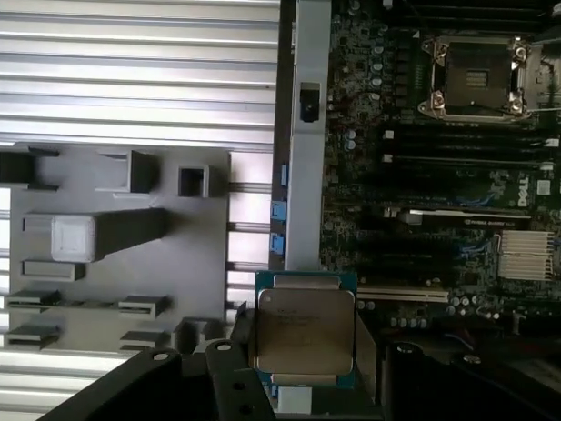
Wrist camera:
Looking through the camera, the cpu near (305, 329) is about 16 centimeters away.
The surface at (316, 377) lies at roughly 16 centimeters from the camera.
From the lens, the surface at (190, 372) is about 10 centimeters away.
